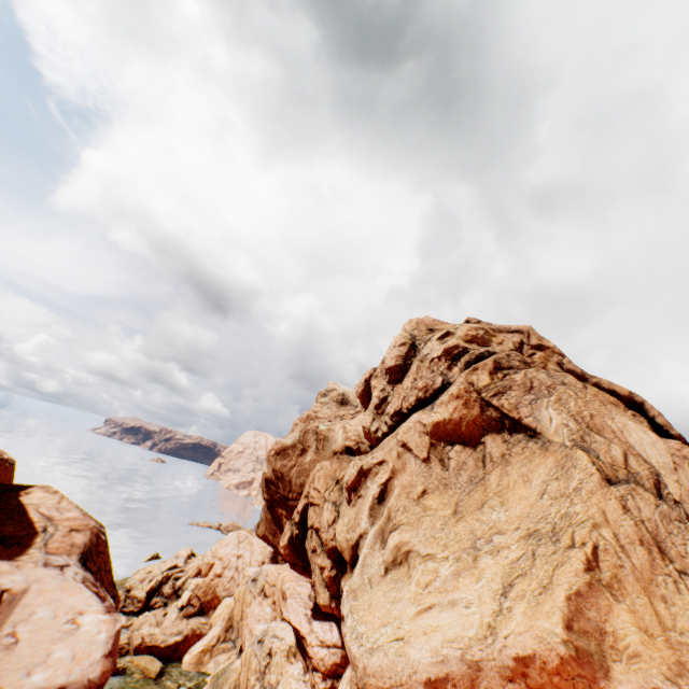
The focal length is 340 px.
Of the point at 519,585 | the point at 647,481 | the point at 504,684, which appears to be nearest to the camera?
the point at 504,684

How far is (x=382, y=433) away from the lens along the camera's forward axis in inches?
984

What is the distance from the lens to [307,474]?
34375mm

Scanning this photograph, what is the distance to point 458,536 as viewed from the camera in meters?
16.0

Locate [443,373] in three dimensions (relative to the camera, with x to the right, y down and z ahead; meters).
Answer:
(6.80, 1.97, 23.78)

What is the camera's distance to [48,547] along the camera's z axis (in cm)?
1903

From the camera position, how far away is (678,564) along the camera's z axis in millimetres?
14969

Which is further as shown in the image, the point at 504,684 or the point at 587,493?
the point at 587,493

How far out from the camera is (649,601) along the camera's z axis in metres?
13.3

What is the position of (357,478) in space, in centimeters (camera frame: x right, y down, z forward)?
(78, 780, 2005)

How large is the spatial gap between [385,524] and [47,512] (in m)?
20.7

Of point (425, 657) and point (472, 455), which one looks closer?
point (425, 657)

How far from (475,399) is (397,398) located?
17.8 feet

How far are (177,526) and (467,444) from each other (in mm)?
82410

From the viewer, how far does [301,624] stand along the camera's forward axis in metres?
23.3

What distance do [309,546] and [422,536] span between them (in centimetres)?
984

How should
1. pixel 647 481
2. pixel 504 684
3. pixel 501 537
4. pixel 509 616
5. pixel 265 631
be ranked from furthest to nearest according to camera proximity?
1. pixel 265 631
2. pixel 647 481
3. pixel 501 537
4. pixel 509 616
5. pixel 504 684

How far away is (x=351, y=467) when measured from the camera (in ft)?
67.5

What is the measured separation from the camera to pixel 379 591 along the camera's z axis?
48.4 feet

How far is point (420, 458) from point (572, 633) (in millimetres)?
9661

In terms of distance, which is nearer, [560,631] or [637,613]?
[560,631]

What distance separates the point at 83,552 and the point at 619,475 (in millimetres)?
30211

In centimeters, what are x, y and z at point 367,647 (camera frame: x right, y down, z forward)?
(85, 1117, 1270)
